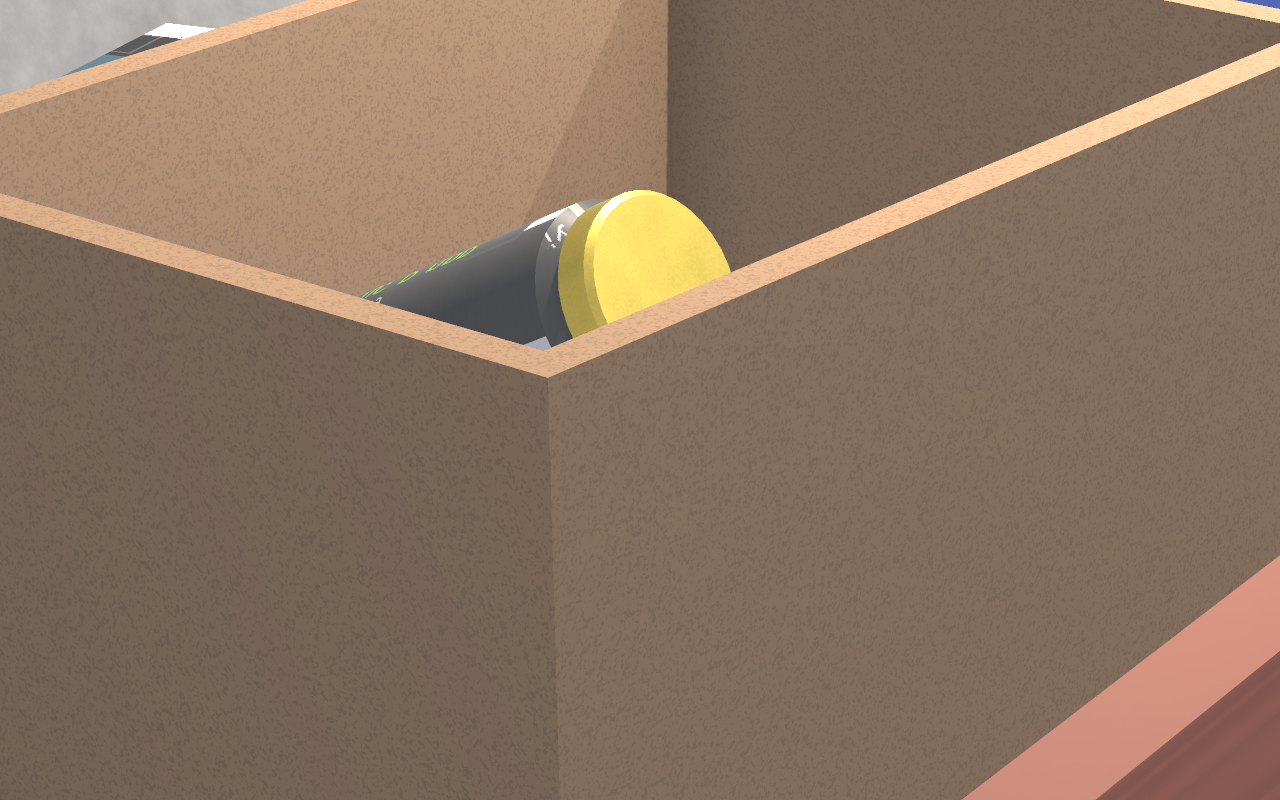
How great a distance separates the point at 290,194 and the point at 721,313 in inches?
12.39

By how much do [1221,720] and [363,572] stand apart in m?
0.414

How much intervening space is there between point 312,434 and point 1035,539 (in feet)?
0.813

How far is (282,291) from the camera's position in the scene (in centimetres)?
114.8

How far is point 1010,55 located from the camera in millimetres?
1447

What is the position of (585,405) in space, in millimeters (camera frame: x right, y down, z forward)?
(-14, 1, 1098)

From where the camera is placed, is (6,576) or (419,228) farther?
(419,228)

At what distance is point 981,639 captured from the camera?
1269mm

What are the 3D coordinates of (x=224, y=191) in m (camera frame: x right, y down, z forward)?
(-0.137, -0.069, 1.388)

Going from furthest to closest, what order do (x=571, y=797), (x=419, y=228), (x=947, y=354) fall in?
(x=419, y=228) > (x=947, y=354) > (x=571, y=797)

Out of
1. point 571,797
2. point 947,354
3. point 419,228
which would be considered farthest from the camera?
point 419,228

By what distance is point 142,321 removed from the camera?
1.184 meters

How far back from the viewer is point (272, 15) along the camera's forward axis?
1.401m

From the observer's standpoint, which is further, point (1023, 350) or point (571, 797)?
point (1023, 350)

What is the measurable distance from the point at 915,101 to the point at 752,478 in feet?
1.148

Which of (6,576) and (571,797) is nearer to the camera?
(571,797)

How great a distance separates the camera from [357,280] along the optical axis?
56.99 inches

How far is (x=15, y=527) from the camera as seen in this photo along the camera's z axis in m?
1.250

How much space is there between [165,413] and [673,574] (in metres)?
0.156

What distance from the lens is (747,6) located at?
4.985ft

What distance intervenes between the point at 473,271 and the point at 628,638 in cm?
14.5

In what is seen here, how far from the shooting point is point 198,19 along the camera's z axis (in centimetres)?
491.6

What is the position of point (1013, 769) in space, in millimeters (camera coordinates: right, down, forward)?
(67, 66, 755)
